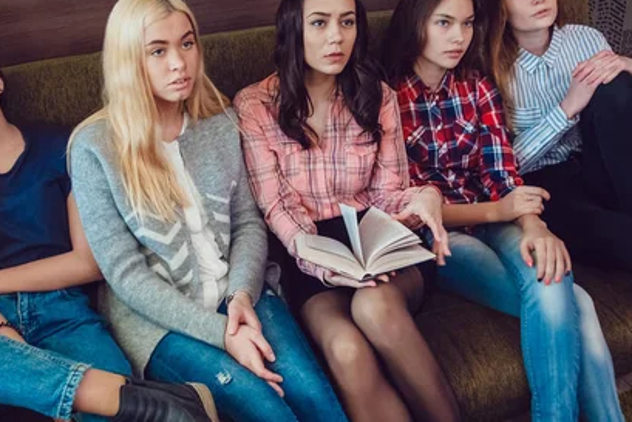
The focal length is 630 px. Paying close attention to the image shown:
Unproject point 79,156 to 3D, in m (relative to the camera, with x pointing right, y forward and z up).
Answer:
(-0.49, 1.28, 0.11)

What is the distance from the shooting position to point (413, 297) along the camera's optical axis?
54.9 inches

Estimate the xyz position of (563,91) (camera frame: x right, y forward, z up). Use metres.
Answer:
(0.66, 1.75, 0.32)

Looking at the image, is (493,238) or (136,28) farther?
(493,238)

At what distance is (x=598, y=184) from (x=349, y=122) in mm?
661

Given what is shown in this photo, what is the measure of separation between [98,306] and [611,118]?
4.29 feet

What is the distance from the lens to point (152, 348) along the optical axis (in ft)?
4.15

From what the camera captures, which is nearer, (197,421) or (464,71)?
(197,421)

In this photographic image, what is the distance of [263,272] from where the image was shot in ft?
4.57

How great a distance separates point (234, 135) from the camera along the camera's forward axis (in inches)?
56.4

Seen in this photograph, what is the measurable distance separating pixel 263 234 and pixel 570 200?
777mm

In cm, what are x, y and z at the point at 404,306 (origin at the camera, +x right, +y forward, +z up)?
(18, 132, -20)

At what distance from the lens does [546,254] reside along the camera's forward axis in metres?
1.37

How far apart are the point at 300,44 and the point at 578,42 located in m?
0.80

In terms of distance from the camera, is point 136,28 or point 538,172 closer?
point 136,28

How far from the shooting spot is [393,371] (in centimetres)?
127

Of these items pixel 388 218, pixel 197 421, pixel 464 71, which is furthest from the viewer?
pixel 464 71

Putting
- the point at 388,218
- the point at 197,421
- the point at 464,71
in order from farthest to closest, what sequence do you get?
the point at 464,71 → the point at 388,218 → the point at 197,421

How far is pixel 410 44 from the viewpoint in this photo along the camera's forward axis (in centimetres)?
159

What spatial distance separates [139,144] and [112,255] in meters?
0.24

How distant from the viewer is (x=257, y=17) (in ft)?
6.50

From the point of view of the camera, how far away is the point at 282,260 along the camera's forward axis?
1575 millimetres

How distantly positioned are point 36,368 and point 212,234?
18.0 inches
